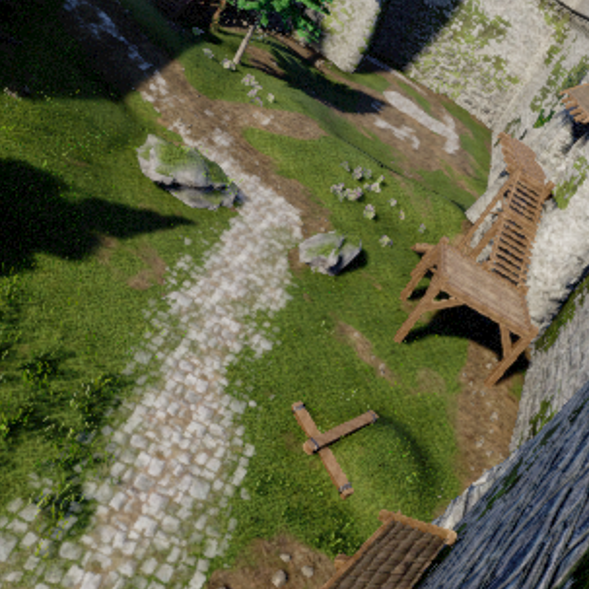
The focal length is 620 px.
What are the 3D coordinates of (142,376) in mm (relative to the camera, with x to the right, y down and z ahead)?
(-3601, 1892, 17249)

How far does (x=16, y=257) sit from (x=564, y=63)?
4270 cm

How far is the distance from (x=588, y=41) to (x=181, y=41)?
30.1m

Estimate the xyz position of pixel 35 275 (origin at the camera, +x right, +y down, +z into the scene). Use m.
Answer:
(-6.53, -0.69, 18.13)

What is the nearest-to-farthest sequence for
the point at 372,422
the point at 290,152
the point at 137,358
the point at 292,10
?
the point at 137,358 < the point at 372,422 < the point at 290,152 < the point at 292,10

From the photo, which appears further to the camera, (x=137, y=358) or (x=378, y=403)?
(x=378, y=403)

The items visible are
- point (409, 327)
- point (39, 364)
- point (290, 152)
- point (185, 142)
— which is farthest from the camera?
point (290, 152)

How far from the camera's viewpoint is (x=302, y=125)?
33001 millimetres

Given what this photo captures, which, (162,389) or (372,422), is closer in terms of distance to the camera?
(162,389)

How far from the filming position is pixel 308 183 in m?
29.8

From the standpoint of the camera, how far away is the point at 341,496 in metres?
17.0

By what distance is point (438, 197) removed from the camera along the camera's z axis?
111ft

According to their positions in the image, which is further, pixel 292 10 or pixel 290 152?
pixel 292 10

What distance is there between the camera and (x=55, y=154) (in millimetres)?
21089

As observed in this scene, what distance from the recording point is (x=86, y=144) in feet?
73.7

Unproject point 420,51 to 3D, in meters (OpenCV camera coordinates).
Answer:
(11.45, -22.35, 53.70)

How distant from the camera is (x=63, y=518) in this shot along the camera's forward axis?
45.4 ft

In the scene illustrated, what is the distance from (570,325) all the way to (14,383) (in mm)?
18473

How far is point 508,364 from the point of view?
22472 mm

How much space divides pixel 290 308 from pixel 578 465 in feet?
57.0

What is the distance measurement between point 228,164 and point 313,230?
187 inches

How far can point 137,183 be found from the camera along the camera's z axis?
23358 mm

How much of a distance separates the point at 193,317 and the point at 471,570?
1477 centimetres
